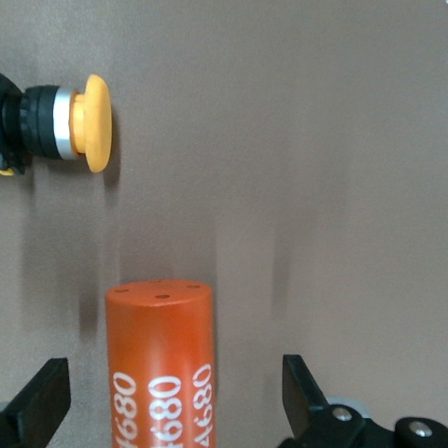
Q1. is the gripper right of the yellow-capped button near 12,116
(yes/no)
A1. yes

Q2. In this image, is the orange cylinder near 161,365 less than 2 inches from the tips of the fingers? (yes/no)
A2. yes

